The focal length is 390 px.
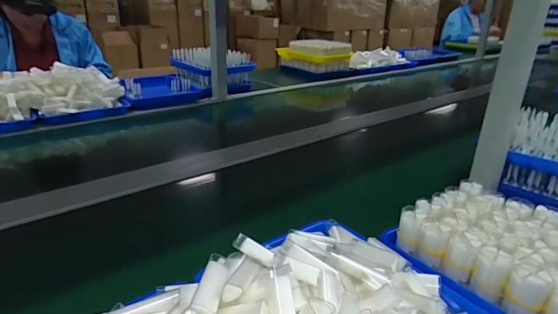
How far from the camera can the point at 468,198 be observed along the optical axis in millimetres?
589

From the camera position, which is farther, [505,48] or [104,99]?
[104,99]

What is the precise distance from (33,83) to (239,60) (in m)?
0.667

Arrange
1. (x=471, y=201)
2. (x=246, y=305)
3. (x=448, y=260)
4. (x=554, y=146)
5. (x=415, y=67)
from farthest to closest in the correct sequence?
(x=415, y=67) > (x=554, y=146) > (x=471, y=201) > (x=448, y=260) > (x=246, y=305)

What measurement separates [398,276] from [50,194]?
2.856 ft

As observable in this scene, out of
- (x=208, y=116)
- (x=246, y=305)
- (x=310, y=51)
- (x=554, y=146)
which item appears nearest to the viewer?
(x=246, y=305)

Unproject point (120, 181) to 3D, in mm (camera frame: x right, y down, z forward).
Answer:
(-415, 65, 1023)

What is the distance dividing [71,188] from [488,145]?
942 millimetres

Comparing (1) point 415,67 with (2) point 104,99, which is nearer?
(2) point 104,99

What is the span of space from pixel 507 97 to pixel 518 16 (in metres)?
0.125

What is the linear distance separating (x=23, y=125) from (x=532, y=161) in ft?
3.863

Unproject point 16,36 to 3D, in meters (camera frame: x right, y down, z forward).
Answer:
(-0.930, -0.426, 1.383)

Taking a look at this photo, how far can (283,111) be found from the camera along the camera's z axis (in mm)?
1851

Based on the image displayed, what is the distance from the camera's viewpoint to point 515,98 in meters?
0.641

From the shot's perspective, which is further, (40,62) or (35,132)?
(40,62)

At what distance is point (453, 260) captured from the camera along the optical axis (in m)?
0.492

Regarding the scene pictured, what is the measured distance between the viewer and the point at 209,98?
1349 millimetres

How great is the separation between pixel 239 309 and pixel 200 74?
3.874ft

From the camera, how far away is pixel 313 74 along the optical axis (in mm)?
1738

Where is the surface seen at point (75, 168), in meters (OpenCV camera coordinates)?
(-0.868, 0.048, 1.665)

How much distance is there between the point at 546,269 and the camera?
17.03 inches

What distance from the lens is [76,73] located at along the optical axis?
1162 millimetres

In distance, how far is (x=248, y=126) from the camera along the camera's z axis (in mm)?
1845
